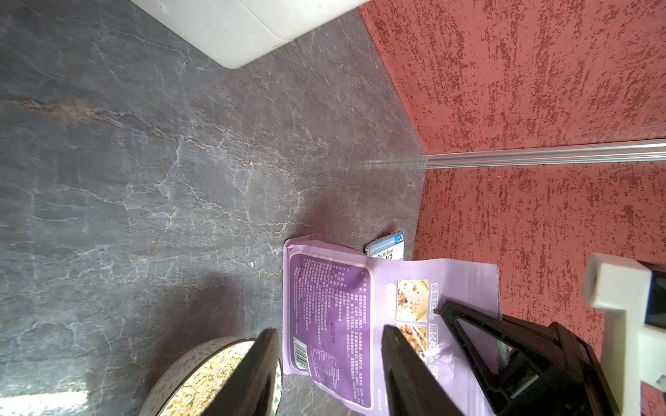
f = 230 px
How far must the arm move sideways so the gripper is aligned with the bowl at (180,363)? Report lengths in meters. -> 0.110 meters left
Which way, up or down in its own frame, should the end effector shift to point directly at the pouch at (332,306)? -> Down
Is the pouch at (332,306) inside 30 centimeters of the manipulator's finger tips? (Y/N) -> Y
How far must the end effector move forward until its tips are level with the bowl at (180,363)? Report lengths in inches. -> Roughly 1.6 inches
